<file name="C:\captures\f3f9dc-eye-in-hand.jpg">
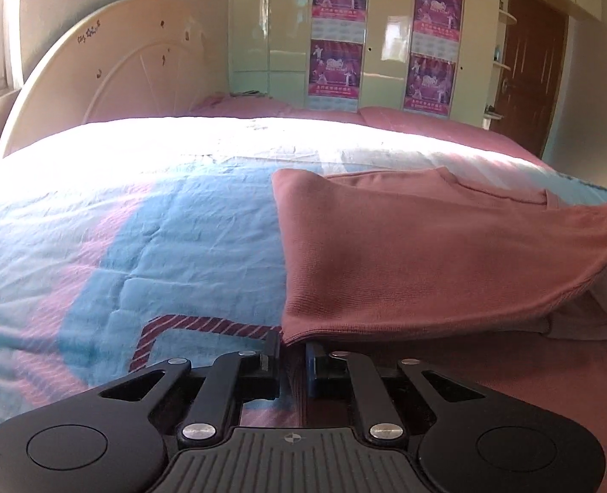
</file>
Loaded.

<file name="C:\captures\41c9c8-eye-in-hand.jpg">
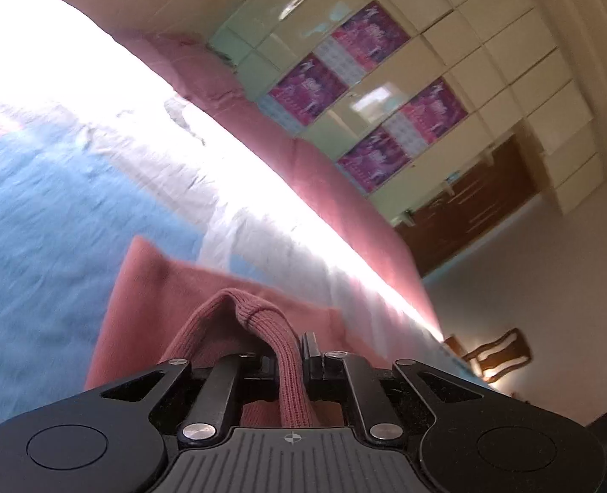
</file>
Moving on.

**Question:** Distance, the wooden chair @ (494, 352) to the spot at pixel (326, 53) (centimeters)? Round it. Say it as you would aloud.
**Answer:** Two hundred sixty-nine centimetres.

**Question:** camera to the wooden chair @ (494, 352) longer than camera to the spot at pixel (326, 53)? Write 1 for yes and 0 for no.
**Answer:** 1

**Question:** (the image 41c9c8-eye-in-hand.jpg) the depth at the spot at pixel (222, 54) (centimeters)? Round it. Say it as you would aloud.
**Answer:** One hundred eighty-seven centimetres.

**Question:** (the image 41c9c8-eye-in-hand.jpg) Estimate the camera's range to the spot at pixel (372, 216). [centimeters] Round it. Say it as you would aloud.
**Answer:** One hundred eighty-two centimetres.

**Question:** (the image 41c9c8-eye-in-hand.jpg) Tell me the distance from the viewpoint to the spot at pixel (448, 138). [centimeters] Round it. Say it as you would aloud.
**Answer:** Two hundred twenty-three centimetres.

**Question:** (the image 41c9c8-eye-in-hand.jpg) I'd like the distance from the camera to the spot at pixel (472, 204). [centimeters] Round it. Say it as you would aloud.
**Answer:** Two hundred eighty-nine centimetres.

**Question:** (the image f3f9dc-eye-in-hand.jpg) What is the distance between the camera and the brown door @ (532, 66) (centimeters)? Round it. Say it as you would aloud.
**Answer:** Two hundred nine centimetres.

